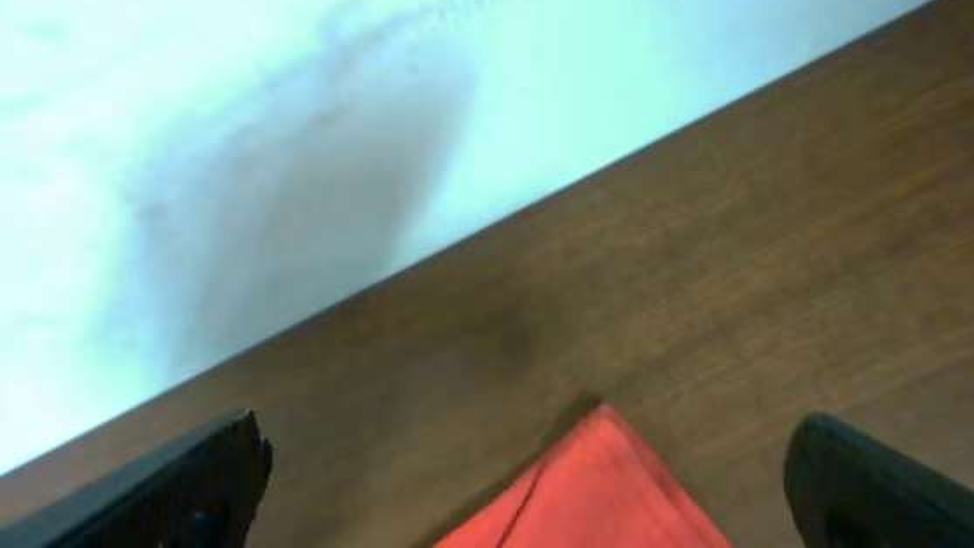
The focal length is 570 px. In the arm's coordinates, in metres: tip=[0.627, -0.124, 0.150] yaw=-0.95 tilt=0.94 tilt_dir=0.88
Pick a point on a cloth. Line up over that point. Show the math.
Cloth: pixel (597, 496)
Going straight down, the gripper lands at: (651, 484)
Offset right in the image ~ -0.022 m
Offset up in the image ~ -0.004 m
Image right, in the arm's axes = (cos(yaw), sin(yaw)) = (cos(-0.95), sin(-0.95)) = (0.582, -0.813)
Image up, in the arm's axes = (-sin(yaw), cos(yaw)) = (0.813, 0.582)
Move = offset right * image right + offset up * image up = -0.022 * (0.582, -0.813) + (-0.004) * (0.813, 0.582) = (-0.016, 0.016) m
Target = tip + move = (0.627, -0.124) + (-0.016, 0.016) = (0.611, -0.108) m
Length of the move = sqrt((-0.016)**2 + 0.016**2) = 0.023 m
Lined up to begin with (within 0.02 m)? 0.023 >= 0.02, so no
